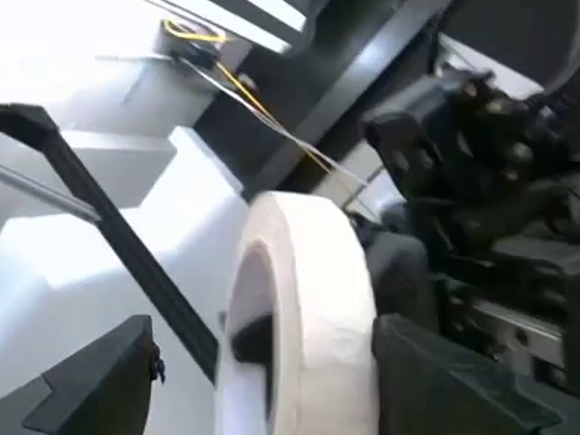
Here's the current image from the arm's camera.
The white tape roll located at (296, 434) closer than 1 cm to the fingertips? No.
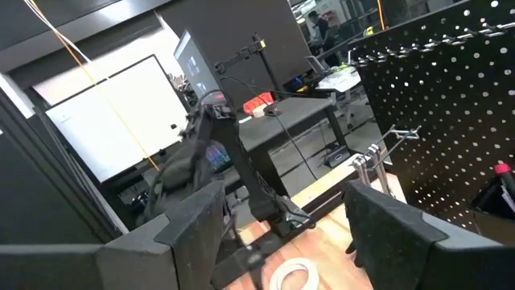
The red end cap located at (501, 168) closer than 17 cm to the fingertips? No.
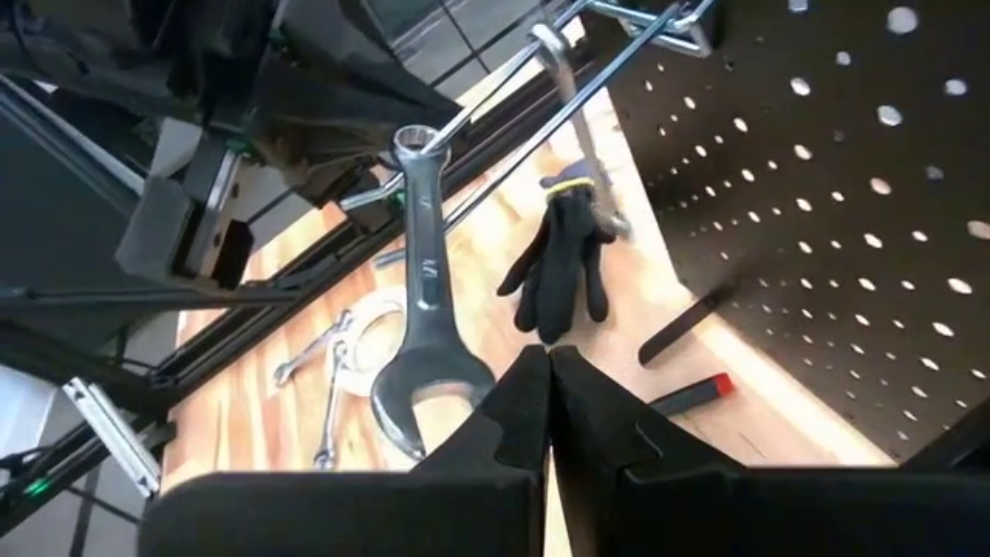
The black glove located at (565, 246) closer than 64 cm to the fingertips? Yes.
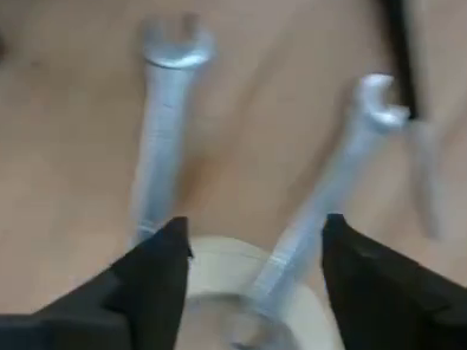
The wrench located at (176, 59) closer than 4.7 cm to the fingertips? No.
